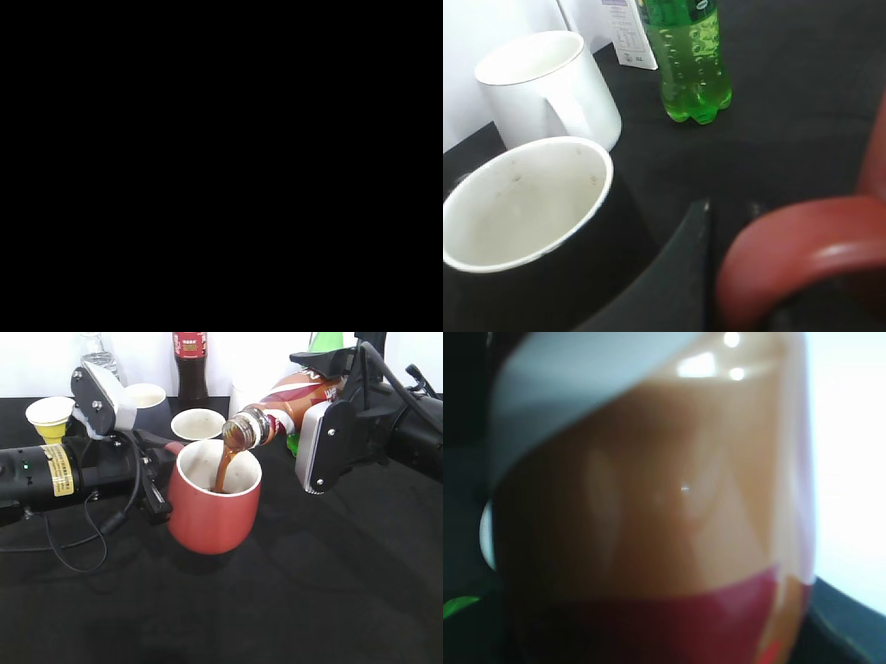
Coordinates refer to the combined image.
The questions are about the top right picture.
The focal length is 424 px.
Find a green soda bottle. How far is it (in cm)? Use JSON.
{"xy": [679, 21], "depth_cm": 30.0}
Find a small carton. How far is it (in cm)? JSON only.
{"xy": [629, 30], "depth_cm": 43.5}
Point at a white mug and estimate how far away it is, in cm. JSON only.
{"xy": [547, 90], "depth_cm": 29.0}
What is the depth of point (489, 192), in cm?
21.4
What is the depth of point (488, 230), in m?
0.211
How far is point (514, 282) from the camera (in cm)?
16.7
